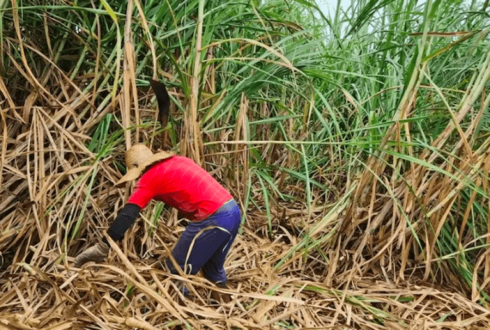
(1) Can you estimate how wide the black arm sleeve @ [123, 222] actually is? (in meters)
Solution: ~0.101 meters.
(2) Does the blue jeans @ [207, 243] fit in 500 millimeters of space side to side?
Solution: Yes.
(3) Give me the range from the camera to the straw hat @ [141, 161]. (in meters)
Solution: ~4.605 meters.
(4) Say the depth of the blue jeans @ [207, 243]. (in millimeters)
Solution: ~4711 millimeters.
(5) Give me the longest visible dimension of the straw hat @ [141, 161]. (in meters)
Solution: ~0.406 meters.
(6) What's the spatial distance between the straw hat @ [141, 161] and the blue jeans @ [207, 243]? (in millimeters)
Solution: ~696 millimeters.
